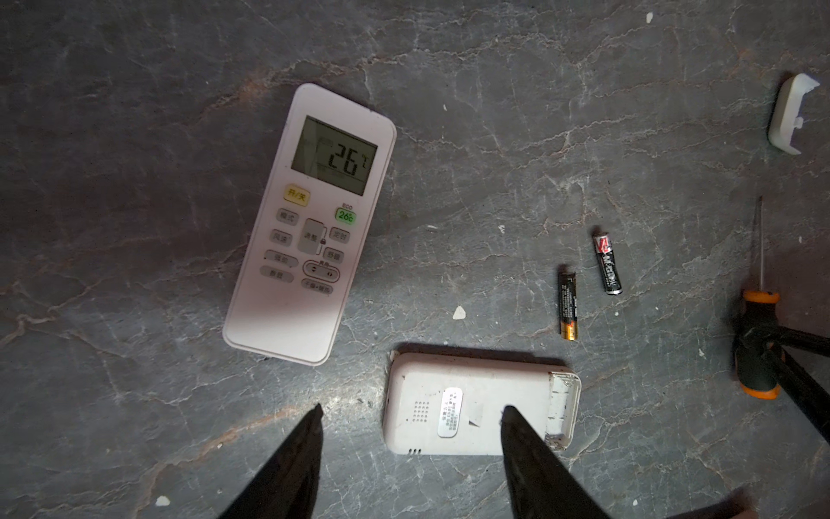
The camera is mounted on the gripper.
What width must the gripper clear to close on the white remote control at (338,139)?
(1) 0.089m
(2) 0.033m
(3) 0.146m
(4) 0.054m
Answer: (4)
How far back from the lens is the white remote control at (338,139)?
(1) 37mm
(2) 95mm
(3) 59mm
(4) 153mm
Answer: (4)
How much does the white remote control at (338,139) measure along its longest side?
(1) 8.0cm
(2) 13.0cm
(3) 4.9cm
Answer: (2)
